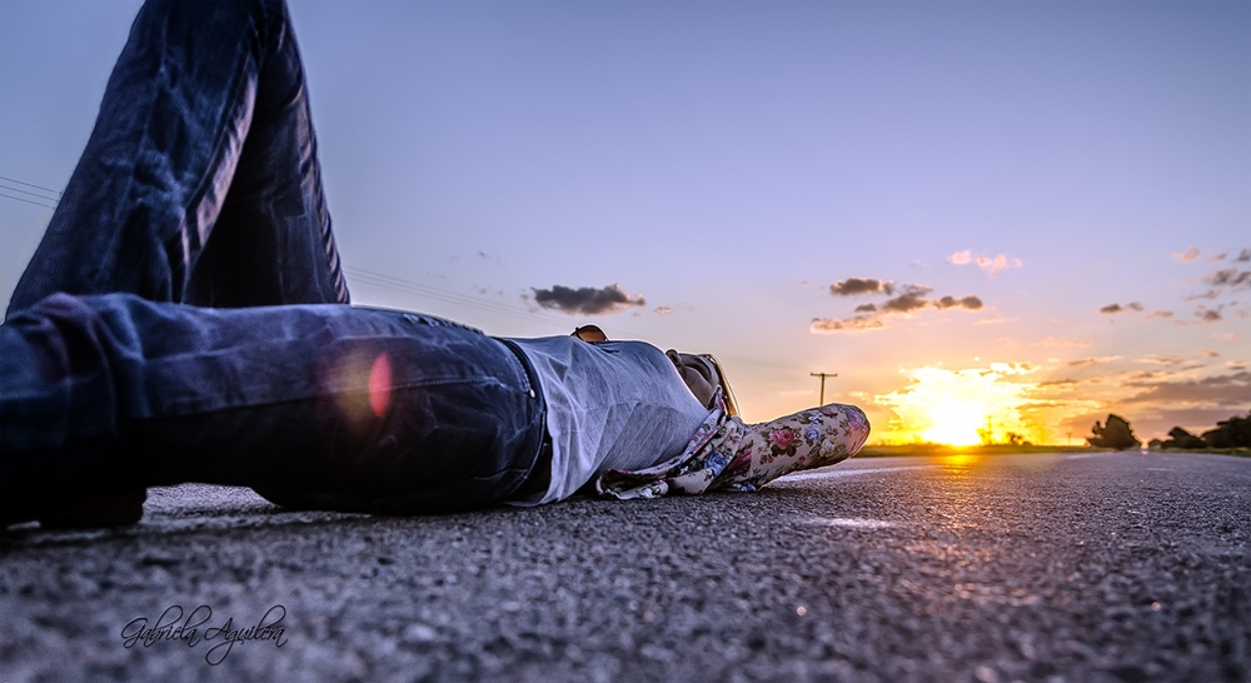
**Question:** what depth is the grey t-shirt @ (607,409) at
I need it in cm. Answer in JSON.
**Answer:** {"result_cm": 192.5}

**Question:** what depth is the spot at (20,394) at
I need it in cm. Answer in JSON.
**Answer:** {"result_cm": 110.9}

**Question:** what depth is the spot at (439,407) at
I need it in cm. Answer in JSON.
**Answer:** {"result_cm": 147.1}

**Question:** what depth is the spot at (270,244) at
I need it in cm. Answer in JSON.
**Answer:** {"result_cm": 184.4}

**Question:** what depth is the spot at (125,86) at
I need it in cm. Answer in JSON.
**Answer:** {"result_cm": 145.8}

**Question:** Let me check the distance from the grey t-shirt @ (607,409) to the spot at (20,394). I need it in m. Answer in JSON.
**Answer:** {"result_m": 1.093}

